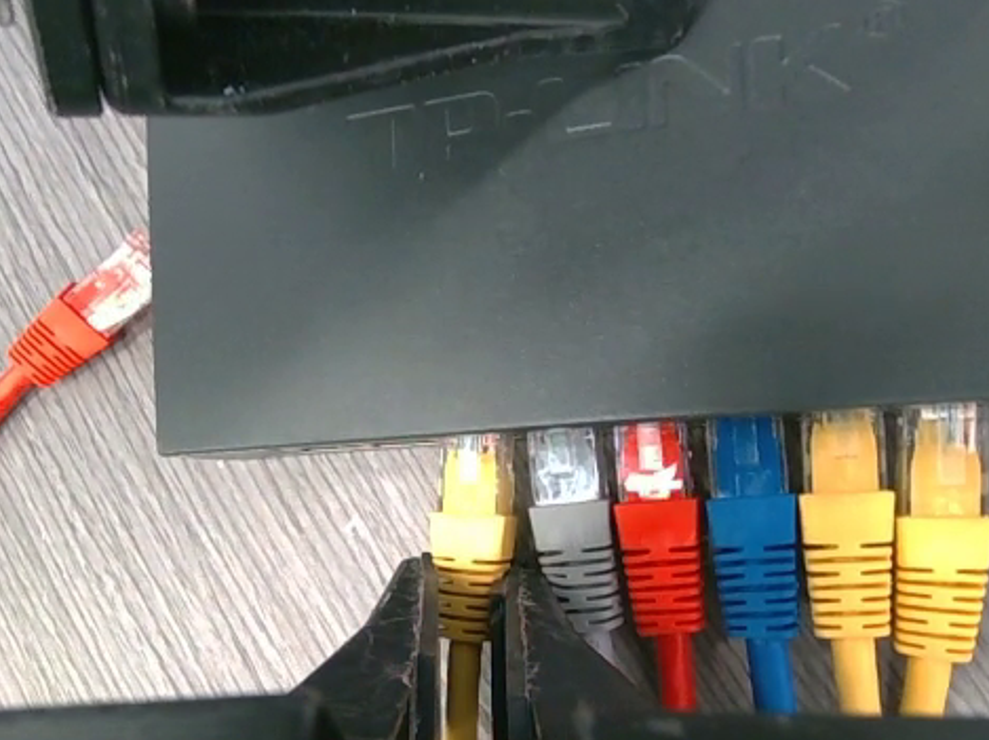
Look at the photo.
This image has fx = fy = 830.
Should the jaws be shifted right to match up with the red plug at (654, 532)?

Yes

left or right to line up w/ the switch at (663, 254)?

Right

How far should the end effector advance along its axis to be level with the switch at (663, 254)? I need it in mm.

Around 21mm

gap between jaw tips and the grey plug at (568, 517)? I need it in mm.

Around 24mm

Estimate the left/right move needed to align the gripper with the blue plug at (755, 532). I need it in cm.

4.2cm to the right

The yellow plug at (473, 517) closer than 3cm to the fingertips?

Yes

